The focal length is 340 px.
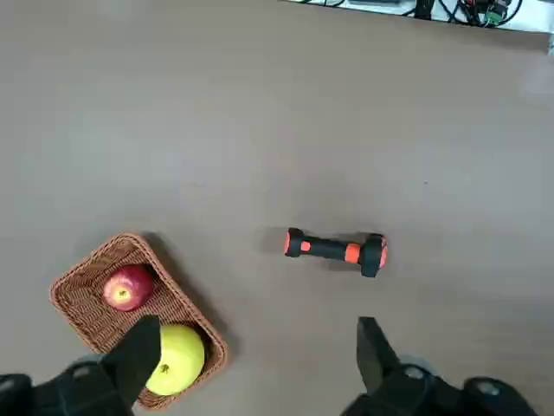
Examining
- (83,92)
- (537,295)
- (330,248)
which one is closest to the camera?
(330,248)

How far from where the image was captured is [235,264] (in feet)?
2.076

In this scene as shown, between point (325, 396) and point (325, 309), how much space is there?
0.575 ft

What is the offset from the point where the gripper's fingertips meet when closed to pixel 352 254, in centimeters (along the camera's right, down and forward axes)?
(13.2, 1.9, 40.6)

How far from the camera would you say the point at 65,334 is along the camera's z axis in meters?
0.633

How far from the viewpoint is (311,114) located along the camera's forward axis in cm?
61.6

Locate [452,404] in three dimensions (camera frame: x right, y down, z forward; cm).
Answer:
(4.7, 5.2, 9.1)

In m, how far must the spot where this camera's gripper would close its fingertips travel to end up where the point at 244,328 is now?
0.518

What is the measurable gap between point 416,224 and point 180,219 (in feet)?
1.458

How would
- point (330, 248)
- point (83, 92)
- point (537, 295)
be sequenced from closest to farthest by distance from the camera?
point (330, 248) < point (83, 92) < point (537, 295)

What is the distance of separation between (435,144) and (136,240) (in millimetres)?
564

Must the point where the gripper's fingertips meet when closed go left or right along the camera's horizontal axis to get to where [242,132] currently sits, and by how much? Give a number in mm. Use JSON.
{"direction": "left", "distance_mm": 57}

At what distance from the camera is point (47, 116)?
60.4cm

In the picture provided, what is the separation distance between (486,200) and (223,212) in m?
0.498

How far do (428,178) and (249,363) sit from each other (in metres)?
0.490

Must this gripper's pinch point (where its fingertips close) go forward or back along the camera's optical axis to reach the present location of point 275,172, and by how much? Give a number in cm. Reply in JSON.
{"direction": "forward", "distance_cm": 46.6}

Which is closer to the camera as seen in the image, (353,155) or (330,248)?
(330,248)

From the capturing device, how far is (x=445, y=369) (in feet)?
2.158

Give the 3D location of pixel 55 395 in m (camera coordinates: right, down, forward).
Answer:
(-0.060, 0.050, 0.090)

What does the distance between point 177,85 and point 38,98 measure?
0.251 metres

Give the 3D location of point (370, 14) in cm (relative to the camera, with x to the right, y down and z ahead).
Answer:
(16.8, -36.1, 60.6)

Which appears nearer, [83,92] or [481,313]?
[83,92]

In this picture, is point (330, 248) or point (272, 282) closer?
point (330, 248)

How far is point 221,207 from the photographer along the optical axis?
0.624 metres

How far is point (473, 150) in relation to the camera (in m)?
0.626

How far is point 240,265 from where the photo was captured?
0.633 metres

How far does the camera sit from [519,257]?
644 mm
